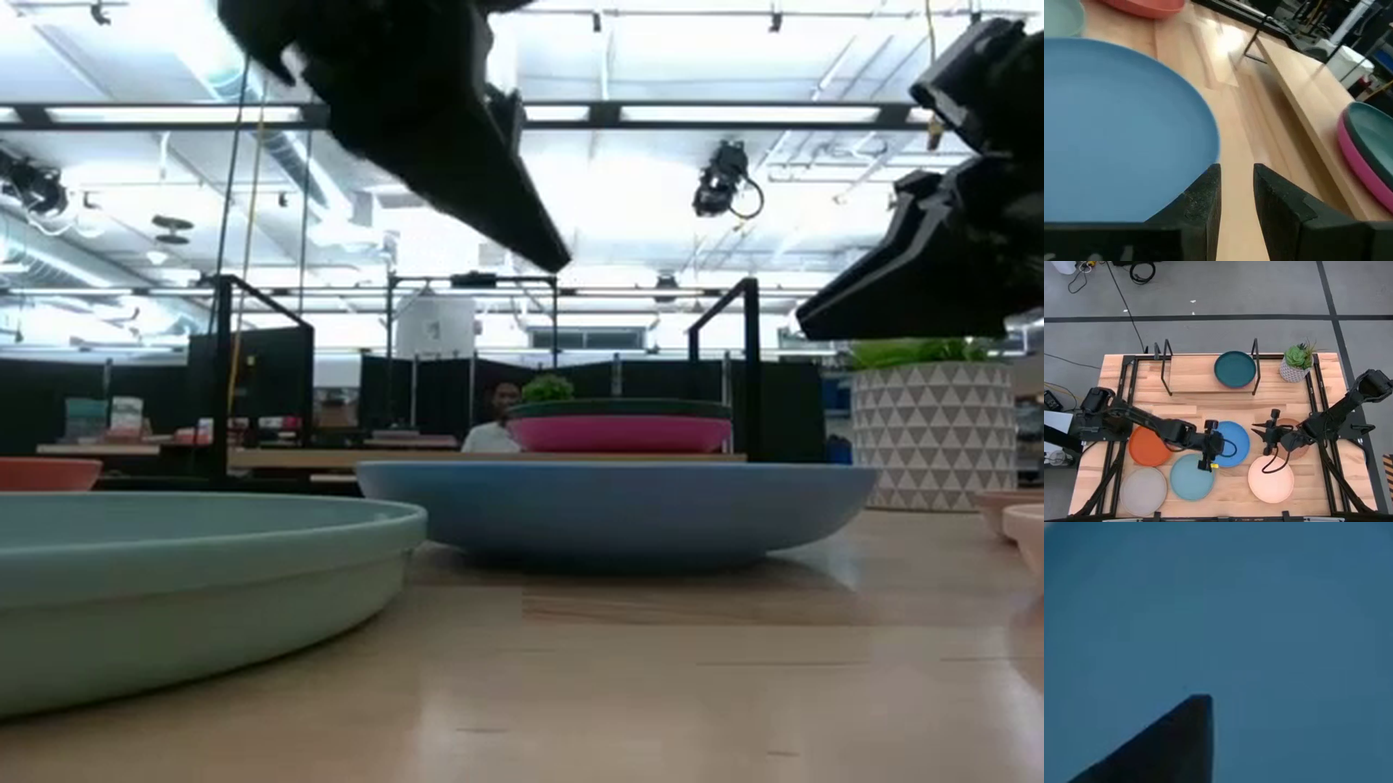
[request] From the camera, how far is the blue plate at (1224,604)? Answer in cm.
[reply] 22.8
[request] Report the depth value at the spot at pixel (1062,708). Answer in cm.
[reply] 22.5
[request] What's the as-the-crow-flies distance from the spot at pixel (1053,585) to the blue plate at (1224,604)? Answer in cm.
[reply] 6.8
[request] If you stretched a string from the spot at pixel (1300,581) straight to the spot at pixel (1084,604), how long would it be? Answer in cm.
[reply] 8.7
